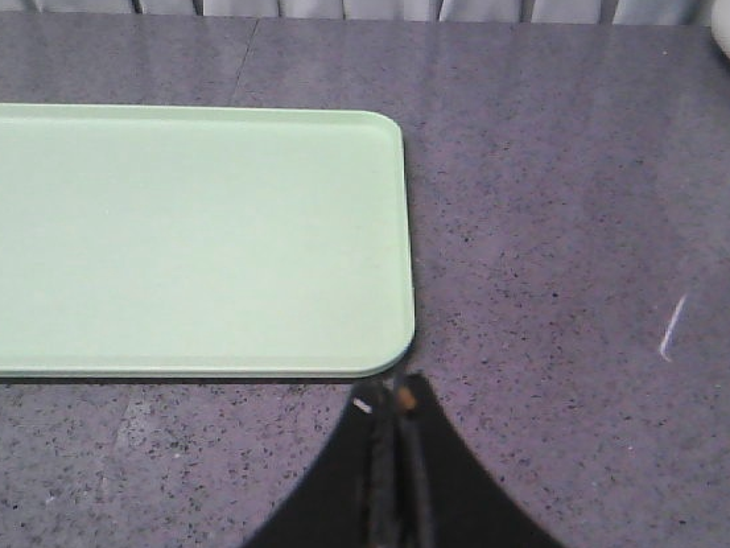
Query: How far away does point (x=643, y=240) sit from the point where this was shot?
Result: Estimated at 42.5 cm.
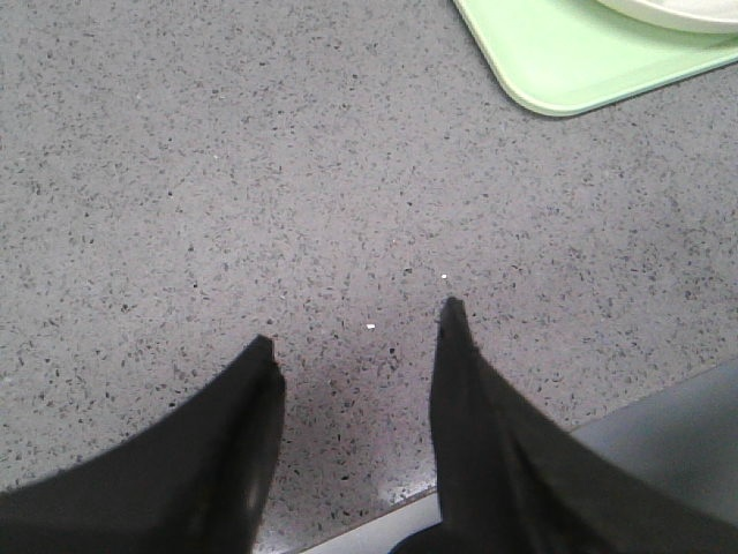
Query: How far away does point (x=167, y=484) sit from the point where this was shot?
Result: Estimated at 6.6 cm.
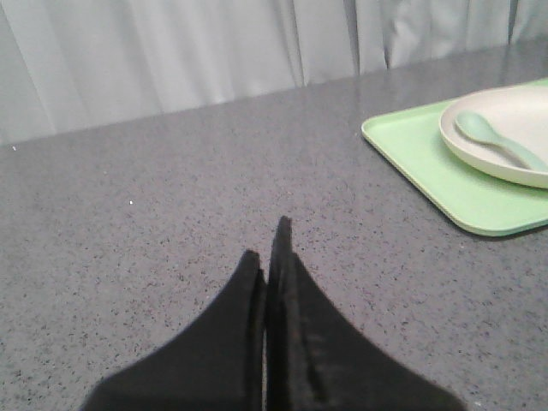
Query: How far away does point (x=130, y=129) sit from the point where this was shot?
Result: Estimated at 69.9 cm.
